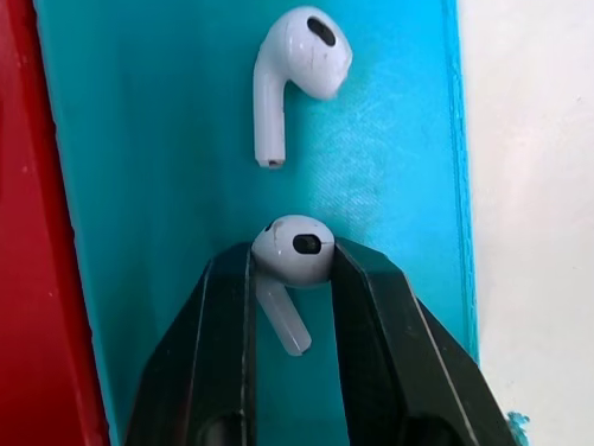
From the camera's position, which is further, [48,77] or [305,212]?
[305,212]

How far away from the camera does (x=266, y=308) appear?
0.319ft

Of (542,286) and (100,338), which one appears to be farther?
(542,286)

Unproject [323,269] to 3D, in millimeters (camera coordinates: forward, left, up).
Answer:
(90, -5, -9)

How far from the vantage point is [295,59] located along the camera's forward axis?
0.086 meters

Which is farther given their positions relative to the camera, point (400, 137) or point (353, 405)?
point (400, 137)

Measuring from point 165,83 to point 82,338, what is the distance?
0.177 feet

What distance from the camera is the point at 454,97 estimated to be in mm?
104

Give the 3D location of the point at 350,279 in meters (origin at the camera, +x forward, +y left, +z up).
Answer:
(0.080, -0.009, -0.009)

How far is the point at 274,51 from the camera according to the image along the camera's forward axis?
3.44 inches

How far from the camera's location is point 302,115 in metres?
0.100

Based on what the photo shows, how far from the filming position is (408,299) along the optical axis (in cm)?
7.3

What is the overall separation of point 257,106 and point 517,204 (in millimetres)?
68

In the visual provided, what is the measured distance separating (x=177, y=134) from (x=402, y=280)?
0.055 m

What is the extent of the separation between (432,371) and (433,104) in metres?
0.063

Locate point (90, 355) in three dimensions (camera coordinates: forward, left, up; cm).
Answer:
(8.6, 3.9, -2.5)

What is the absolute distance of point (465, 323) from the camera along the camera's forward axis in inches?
4.62

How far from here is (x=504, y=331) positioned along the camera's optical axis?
0.124m

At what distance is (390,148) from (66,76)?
0.067 meters

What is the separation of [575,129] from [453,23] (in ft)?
0.137

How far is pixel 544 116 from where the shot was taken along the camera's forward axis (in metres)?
0.114
